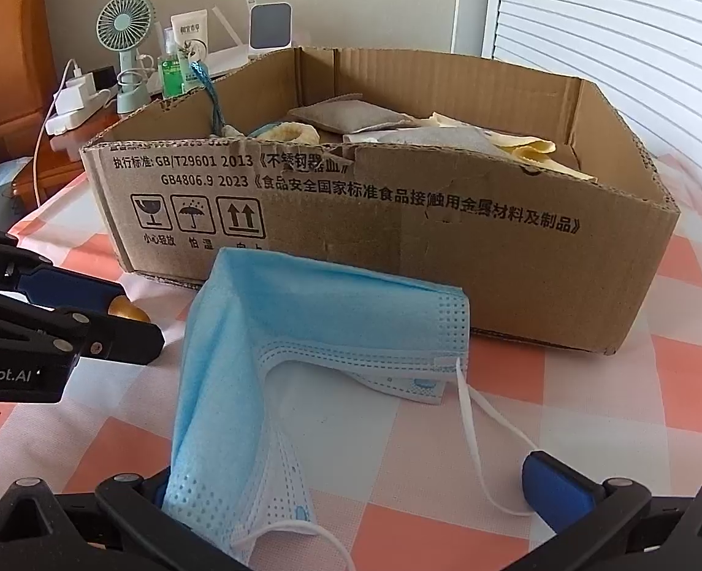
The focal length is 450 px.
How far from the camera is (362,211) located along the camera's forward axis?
0.166m

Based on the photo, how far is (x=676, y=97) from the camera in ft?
1.209

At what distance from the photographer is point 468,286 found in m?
0.173

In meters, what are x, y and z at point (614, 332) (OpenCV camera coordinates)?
(0.106, 0.016, 0.163)

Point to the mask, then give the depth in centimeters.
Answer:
[293, 319], 15.1 centimeters

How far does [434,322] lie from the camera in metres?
0.149

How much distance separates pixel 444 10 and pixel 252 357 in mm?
945

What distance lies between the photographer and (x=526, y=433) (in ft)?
0.505

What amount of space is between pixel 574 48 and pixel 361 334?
622 mm

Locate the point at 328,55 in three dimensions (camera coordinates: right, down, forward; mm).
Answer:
(-21, -200, 362)

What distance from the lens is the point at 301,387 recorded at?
17.3 centimetres

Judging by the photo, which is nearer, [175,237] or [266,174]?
[266,174]

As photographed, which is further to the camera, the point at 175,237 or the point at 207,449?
the point at 175,237

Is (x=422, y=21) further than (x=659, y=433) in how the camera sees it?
Yes

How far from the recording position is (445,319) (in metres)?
0.148

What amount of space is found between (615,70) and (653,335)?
0.450m

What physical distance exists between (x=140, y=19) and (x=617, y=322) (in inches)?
30.93

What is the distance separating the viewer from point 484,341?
18.9 cm
